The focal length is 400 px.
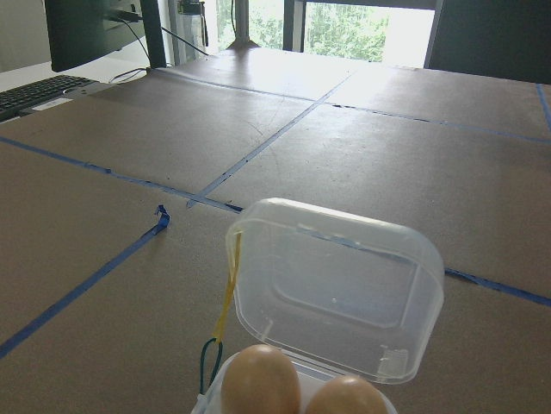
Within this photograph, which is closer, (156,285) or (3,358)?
(3,358)

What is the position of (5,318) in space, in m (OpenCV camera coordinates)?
(-0.206, 0.083, 0.304)

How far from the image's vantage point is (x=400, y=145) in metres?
0.61

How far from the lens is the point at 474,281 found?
351 millimetres

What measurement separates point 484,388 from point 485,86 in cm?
82.3

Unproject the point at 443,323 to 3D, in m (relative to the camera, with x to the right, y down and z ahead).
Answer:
(0.130, 0.089, 0.311)

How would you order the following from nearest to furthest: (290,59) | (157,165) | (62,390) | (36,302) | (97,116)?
(62,390)
(36,302)
(157,165)
(97,116)
(290,59)

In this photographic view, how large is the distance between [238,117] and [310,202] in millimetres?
295

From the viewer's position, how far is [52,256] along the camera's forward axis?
1.209ft

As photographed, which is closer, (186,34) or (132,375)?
(132,375)

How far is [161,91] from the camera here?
81.1 cm

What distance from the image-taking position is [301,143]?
0.60 meters

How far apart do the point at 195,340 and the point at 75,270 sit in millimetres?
140

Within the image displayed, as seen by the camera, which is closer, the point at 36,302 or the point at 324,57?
the point at 36,302

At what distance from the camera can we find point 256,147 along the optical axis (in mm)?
587

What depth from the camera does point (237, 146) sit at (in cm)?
58.8

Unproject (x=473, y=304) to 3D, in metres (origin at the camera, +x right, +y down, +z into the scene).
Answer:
(0.162, 0.078, 0.329)

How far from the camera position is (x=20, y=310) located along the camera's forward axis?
0.31 metres

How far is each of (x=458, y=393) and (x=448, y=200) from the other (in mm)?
259

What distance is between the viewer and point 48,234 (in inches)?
15.62

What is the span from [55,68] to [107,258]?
0.55 meters

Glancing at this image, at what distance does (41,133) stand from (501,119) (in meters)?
0.78

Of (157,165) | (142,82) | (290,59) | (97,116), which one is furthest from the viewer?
(290,59)
